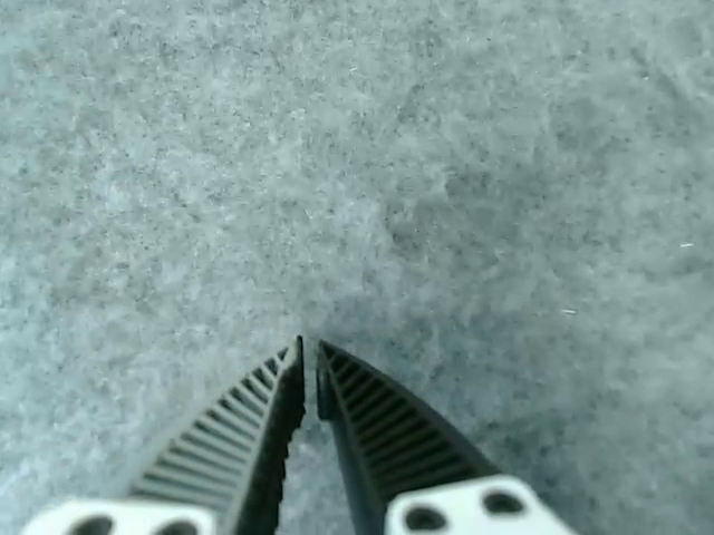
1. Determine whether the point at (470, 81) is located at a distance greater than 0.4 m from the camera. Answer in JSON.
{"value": false}
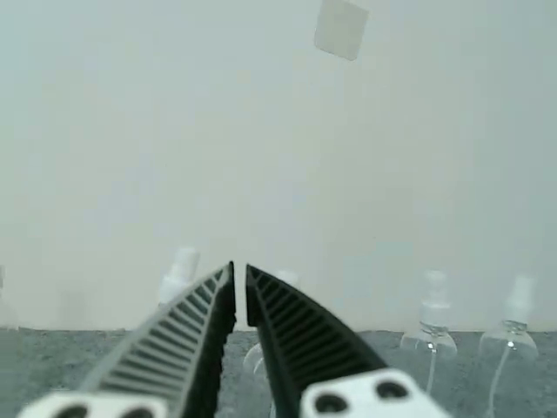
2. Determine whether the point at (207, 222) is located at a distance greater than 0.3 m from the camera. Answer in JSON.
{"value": true}
